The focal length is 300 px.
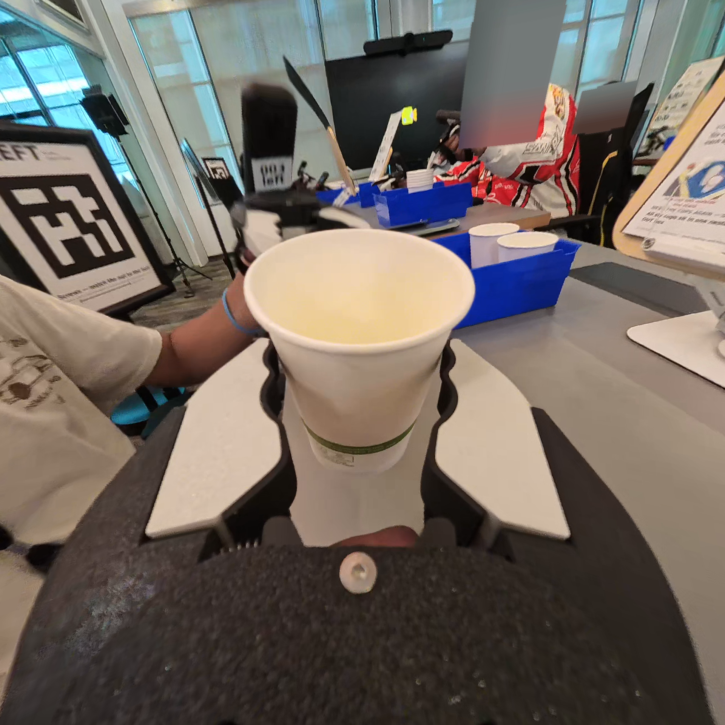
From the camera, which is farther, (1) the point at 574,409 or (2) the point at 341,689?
(1) the point at 574,409

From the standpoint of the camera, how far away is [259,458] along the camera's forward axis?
72mm

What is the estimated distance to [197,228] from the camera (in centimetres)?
471.8

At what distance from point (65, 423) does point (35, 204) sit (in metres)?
0.411

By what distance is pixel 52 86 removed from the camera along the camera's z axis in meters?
3.449

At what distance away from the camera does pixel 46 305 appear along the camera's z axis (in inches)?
14.25

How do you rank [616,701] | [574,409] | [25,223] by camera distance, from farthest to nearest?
1. [25,223]
2. [574,409]
3. [616,701]

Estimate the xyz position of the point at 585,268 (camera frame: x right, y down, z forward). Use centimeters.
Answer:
(47.3, -19.9, 64.4)

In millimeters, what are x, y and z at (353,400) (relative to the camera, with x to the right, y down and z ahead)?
(-3, 14, 113)

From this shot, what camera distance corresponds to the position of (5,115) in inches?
132.19

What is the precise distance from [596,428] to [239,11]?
18.785 feet

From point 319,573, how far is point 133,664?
1.01 inches

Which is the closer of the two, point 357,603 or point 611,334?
point 357,603

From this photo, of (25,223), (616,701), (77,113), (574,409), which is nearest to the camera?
(616,701)

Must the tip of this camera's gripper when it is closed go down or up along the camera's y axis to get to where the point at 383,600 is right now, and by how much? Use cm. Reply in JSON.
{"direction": "down", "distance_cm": 4.6}

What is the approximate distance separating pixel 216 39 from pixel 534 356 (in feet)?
18.327

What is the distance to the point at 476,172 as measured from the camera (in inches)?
58.22

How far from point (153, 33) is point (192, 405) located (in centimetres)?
587.5

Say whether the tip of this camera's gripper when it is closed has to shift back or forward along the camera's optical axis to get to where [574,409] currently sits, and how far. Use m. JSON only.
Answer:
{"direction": "forward", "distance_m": 0.189}

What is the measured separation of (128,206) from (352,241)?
0.718m

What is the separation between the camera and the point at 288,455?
73 millimetres

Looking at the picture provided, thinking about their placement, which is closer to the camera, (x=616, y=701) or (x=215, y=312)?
(x=616, y=701)

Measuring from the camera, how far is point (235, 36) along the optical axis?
12.389 feet

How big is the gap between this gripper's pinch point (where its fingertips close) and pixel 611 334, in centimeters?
46.4

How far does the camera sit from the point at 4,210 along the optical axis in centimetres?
45.4

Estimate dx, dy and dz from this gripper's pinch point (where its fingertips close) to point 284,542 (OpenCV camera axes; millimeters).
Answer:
(-14, 43, -87)

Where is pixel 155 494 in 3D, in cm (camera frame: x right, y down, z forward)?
(-4.4, 2.8, 6.5)
